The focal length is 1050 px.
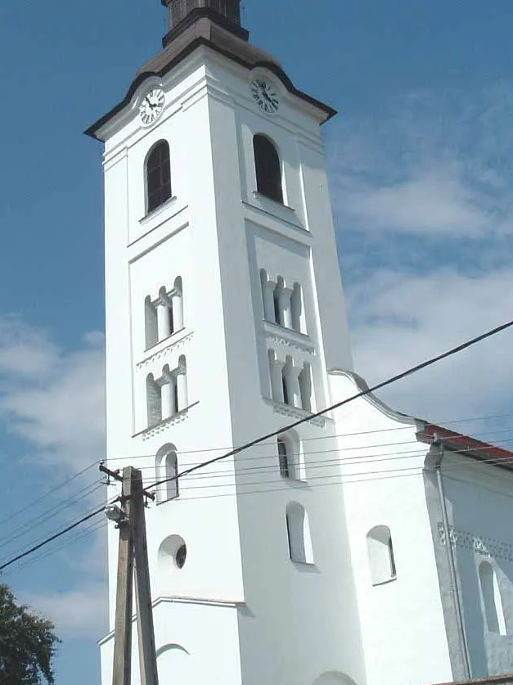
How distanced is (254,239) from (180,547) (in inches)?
343

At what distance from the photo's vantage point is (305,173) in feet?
105

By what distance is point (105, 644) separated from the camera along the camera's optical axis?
80.7 ft

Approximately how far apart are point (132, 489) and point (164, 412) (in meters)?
11.9

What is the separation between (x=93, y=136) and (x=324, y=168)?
24.4 ft

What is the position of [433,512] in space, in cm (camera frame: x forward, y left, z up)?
(2432, -407, -392)

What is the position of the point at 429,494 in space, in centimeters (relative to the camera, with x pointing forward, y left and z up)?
(2449, -400, -353)

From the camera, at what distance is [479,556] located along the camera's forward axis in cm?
2522

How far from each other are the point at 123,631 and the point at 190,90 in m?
19.2

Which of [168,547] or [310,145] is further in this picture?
[310,145]

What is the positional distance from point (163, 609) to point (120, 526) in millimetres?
9140

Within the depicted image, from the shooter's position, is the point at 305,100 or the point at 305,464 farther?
the point at 305,100

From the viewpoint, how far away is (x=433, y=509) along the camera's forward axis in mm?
24353

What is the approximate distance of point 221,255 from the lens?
2717cm

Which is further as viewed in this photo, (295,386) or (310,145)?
(310,145)

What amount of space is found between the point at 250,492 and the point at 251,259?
697 cm

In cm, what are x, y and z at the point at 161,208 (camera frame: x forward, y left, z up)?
(2957, 267, 378)

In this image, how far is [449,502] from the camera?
981 inches

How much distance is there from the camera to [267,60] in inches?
1254

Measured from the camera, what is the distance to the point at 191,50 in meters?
30.3

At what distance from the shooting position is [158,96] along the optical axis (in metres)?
31.6
